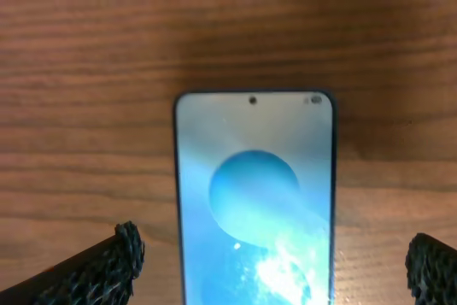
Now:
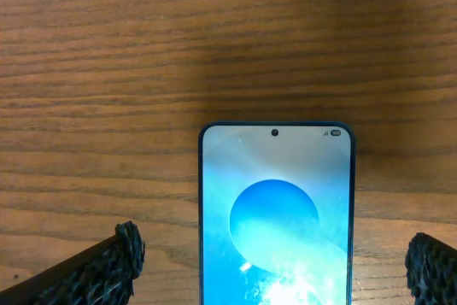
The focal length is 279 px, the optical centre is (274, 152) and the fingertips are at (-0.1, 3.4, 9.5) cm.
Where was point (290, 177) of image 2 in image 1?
[269, 146]
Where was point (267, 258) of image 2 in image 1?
[248, 232]
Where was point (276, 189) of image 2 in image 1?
[255, 160]
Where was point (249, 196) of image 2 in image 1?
[228, 169]
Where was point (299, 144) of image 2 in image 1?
[278, 113]
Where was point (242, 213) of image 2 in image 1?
[221, 188]
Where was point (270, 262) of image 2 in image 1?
[251, 236]
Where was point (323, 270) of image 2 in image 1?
[304, 241]
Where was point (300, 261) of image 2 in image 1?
[281, 234]
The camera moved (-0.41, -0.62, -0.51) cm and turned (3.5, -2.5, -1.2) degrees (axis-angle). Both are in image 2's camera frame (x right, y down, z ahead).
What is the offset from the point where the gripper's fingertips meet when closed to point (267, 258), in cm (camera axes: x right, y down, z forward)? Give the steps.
Match in image 1: (248, 232)
Lens distortion: small
Corrected for the turn = (248, 232) rotated by (-3.5, 2.5, 1.2) degrees = (258, 250)
Disparity in x = 258 - 267 = -9 px, too small to triangulate
Depth ≈ 13.4 cm
Right of the camera = (x - centre x) × depth / focal length = (267 - 274) × 13.4 / 279 = -0.3 cm
Down from the camera = (y - centre y) × depth / focal length = (258 - 152) × 13.4 / 279 = 5.1 cm
Offset = (right, down, depth) - fingertips = (-0.3, 5.1, 13.4) - (-0.1, 3.4, 9.5) = (-0.2, 1.7, 3.9) cm
Would the fingertips close on that exact spot? no
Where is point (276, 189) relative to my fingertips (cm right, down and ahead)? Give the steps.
Match in image 1: (255, 160)
Lens distortion: small
Corrected for the turn = (255, 160) rotated by (-3.5, 2.5, 1.2) degrees = (267, 177)
Disparity in y = 177 - 189 = -12 px
Pixels from centre = 177 - 152 = 25 px
Depth = (focal length × move down - pixels from centre × move ahead) / disparity = (279 × (-0.62) - 25 × (-0.51)) / (-12) = (-172.98 - (-12.75)) / (-12) = -160.23 / (-12) = 13.4 cm
Right of the camera = (x - centre x) × depth / focal length = (276 - 274) × 13.4 / 279 = 0.1 cm
Down from the camera = (y - centre y) × depth / focal length = (189 - 152) × 13.4 / 279 = 1.8 cm
Offset = (right, down, depth) - fingertips = (0.1, 1.8, 13.4) - (-0.1, 3.4, 9.5) = (0.2, -1.6, 3.9) cm
Would the fingertips close on that exact spot? no
